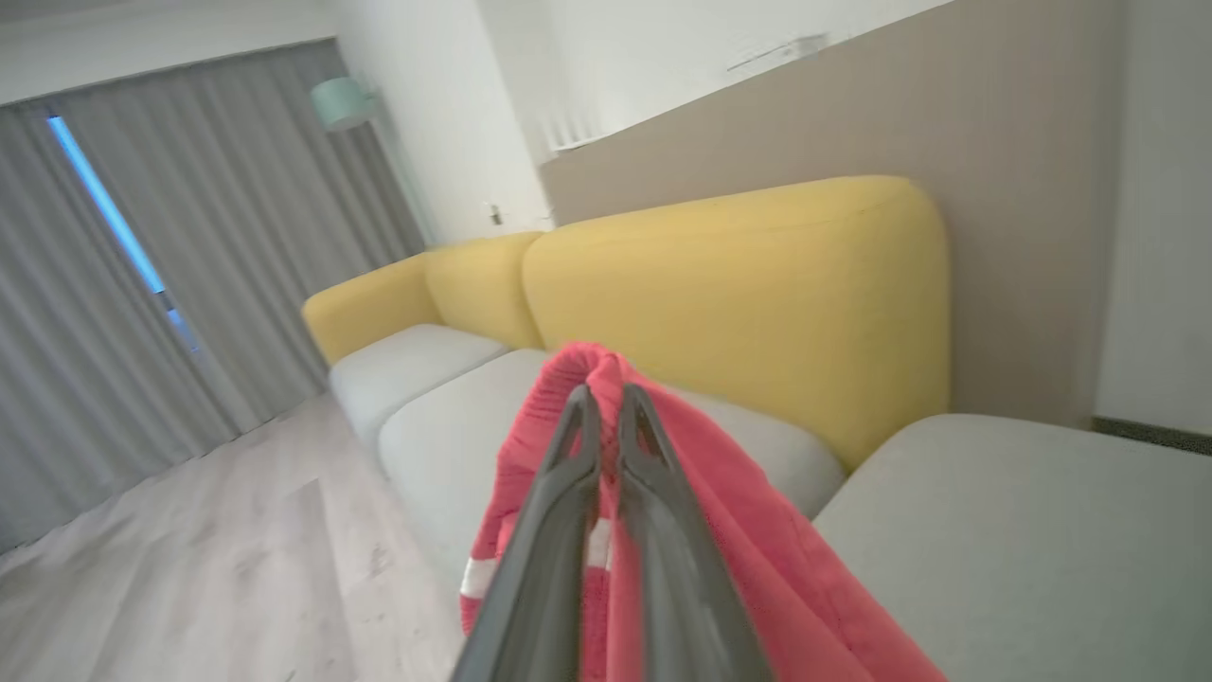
Operator: Planning a pinch grasp: is the teal lampshade located at <342, 103> narrower than the 0.5 ft finger gap? (Y/N)
Robot: N
Operator: Using depth, how far is the beige wall panel located at <993, 143> from the teal lampshade located at <342, 103> in feet? Round it. Number only.
Robot: 10
